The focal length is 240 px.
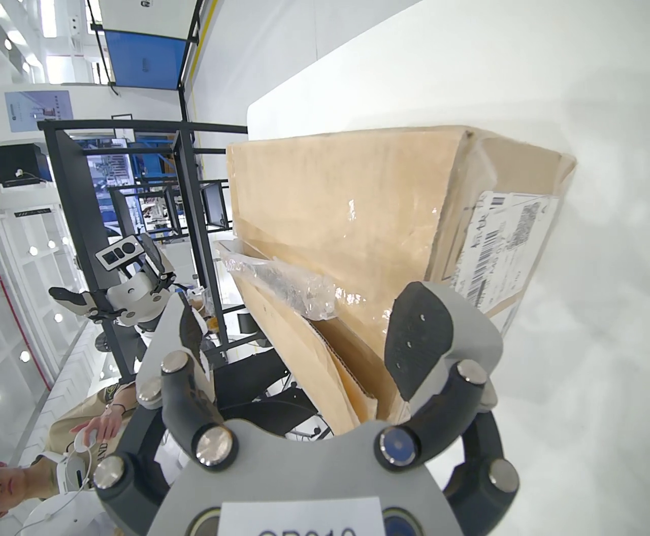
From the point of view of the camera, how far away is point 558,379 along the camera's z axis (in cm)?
19.0

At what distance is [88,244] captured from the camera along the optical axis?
678mm

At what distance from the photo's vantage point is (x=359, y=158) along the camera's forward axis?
0.410 feet

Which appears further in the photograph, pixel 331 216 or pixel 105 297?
pixel 105 297

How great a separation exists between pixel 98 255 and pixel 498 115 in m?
0.524

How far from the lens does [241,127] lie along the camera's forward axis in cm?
80.4

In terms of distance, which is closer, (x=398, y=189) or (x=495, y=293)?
(x=398, y=189)

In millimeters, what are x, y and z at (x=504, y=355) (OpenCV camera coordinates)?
(182, 89, 227)

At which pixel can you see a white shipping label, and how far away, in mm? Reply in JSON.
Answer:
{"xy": [503, 239], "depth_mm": 131}

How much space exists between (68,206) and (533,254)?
93.1 cm

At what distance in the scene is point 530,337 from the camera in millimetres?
205

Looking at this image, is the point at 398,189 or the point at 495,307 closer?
the point at 398,189

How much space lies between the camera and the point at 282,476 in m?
0.050

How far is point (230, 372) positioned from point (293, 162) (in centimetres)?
94.0

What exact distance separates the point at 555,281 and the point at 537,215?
7.5 centimetres

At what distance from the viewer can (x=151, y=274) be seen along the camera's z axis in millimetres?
334

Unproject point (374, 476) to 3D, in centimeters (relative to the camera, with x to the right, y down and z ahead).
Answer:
(1.3, 4.6, 5.2)

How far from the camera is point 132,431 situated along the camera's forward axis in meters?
0.068
